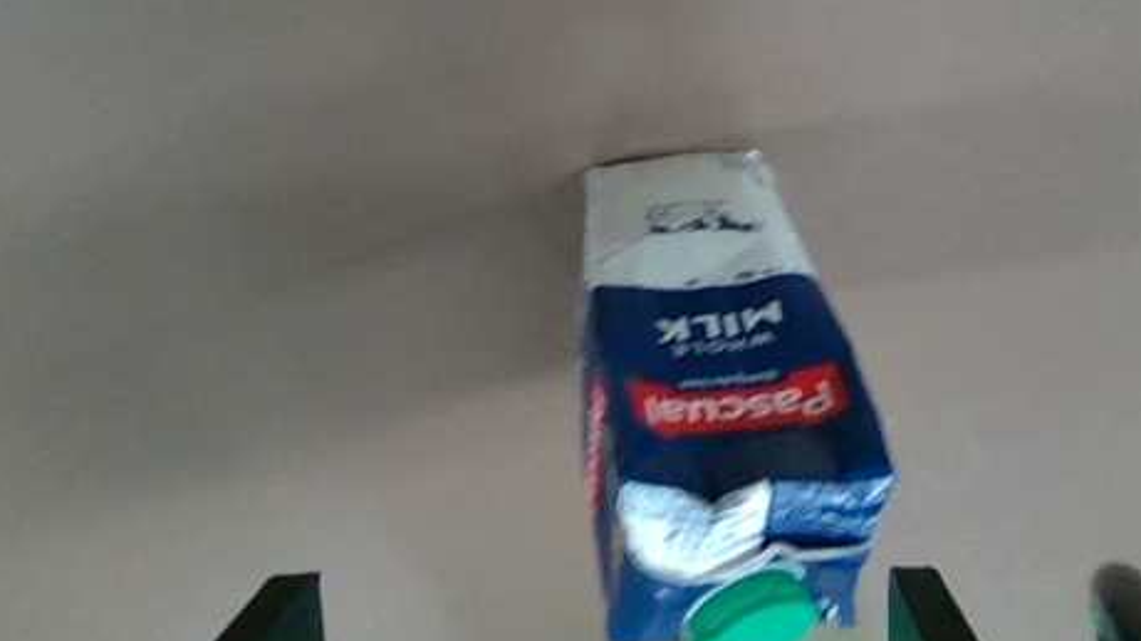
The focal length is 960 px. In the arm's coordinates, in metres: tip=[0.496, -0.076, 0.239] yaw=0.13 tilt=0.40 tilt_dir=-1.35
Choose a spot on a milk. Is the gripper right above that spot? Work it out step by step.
Milk: pixel (726, 407)
Where the gripper would land: (609, 84)
Error right in the image ~ 0.029 m
Error up in the image ~ -0.026 m
Image right, in the arm's axes = (cos(yaw), sin(yaw)) = (cos(0.13), sin(0.13)) = (0.992, 0.130)
Image up, in the arm's axes = (-sin(yaw), cos(yaw)) = (-0.130, 0.992)
Move = error right * image right + error up * image up = 0.029 * (0.992, 0.130) + (-0.026) * (-0.130, 0.992) = (0.032, -0.022) m
Target = tip + move = (0.496, -0.076) + (0.032, -0.022) = (0.528, -0.098) m
Length of the move = sqrt(0.032**2 + (-0.022)**2) = 0.039 m
Lined up (within 0.02 m)? 0.039 >= 0.02, so no
